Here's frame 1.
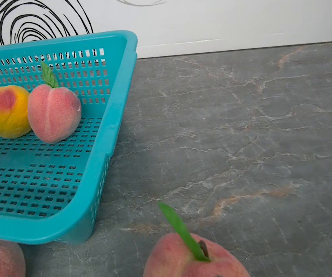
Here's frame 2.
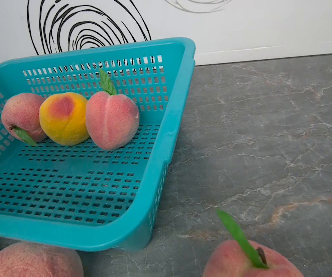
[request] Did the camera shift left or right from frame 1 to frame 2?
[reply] Left
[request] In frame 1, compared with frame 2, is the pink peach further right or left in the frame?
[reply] Left
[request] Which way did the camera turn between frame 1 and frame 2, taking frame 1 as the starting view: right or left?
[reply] Left
